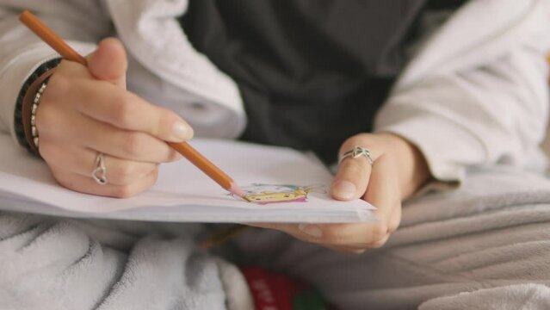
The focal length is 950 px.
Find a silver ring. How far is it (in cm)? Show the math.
Location: (356, 154)
Endpoints: (340, 156), (369, 153)
Span in the image = sqrt((369 - 340)^2 + (156 - 153)^2) = 29 px
Physical span: about 1.9 cm
Distance from the camera = focal length * physical span / span in the image = 950 * 1.9 / 29 = 62.2 cm
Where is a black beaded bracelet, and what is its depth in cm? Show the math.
Location: (21, 102)
Endpoints: (17, 141), (46, 61)
Span in the image = sqrt((46 - 17)^2 + (141 - 61)^2) = 85 px
Physical span: about 5.2 cm
Distance from the camera = focal length * physical span / span in the image = 950 * 5.2 / 85 = 58.1 cm
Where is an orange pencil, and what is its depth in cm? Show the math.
Location: (177, 146)
Endpoints: (21, 14), (246, 200)
Span in the image = sqrt((246 - 21)^2 + (200 - 14)^2) = 292 px
Physical span: about 16.6 cm
Distance from the camera = focal length * physical span / span in the image = 950 * 16.6 / 292 = 54.0 cm
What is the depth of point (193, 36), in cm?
71.8
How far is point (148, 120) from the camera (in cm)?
52.6
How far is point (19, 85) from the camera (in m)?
0.579
